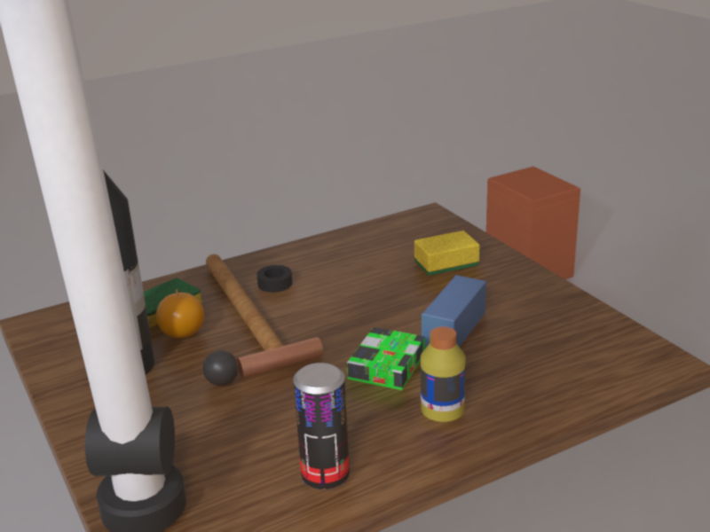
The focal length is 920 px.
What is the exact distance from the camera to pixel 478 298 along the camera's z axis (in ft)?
4.154

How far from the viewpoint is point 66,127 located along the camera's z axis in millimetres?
726

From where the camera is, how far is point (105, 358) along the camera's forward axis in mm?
845

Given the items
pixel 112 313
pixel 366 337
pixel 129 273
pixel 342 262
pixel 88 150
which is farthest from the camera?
pixel 342 262

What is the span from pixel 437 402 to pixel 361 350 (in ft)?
0.481

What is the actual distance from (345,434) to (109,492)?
0.250 metres

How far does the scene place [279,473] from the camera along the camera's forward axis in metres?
1.017

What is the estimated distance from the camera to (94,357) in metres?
0.846

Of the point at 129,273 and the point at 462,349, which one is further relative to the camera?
the point at 462,349

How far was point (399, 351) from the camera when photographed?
117.9 centimetres

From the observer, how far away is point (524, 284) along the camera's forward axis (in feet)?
4.525

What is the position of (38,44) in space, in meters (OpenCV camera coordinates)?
(-0.236, -0.166, 0.688)

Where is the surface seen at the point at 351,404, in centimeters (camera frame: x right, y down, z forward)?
(-0.5, 17.0, 112.6)

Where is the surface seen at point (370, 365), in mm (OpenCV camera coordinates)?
(19, 125, 1152)

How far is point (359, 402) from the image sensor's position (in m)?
1.129

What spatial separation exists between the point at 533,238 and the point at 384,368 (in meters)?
1.848

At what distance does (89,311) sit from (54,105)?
19.4 cm

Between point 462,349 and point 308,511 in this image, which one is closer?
point 308,511

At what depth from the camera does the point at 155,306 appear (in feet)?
4.299

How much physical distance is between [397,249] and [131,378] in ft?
2.304

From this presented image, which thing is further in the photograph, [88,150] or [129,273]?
[129,273]

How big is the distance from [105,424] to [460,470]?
0.383m

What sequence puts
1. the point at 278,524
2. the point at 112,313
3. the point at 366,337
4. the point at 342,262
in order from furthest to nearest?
the point at 342,262 → the point at 366,337 → the point at 278,524 → the point at 112,313
